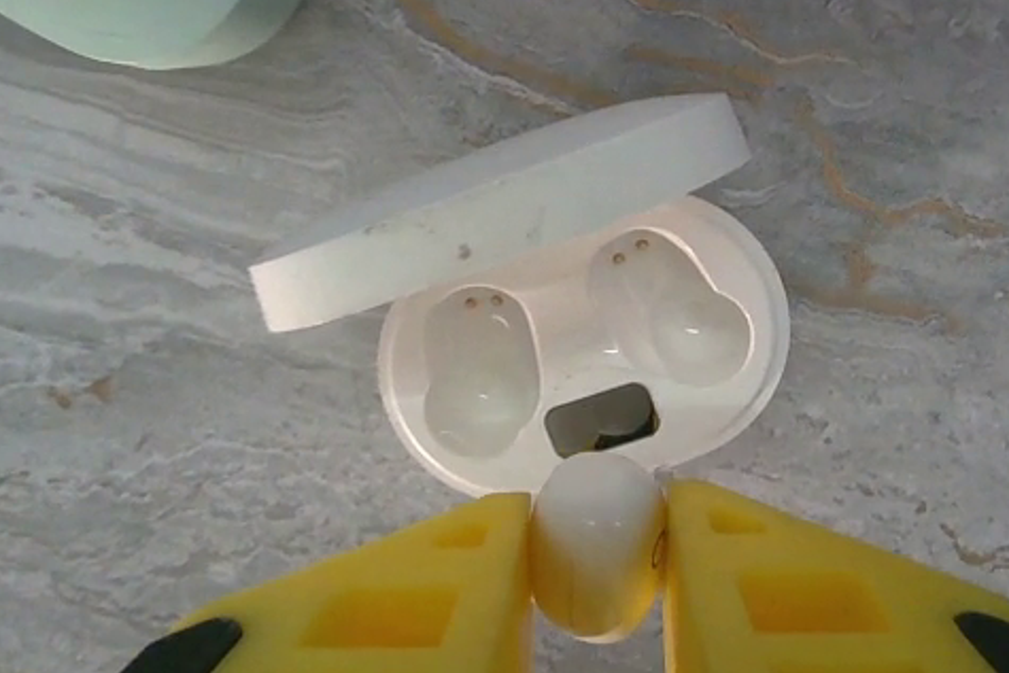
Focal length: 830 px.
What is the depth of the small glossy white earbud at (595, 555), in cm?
8.5
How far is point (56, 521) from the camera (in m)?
0.146
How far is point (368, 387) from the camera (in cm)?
13.8
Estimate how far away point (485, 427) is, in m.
0.115
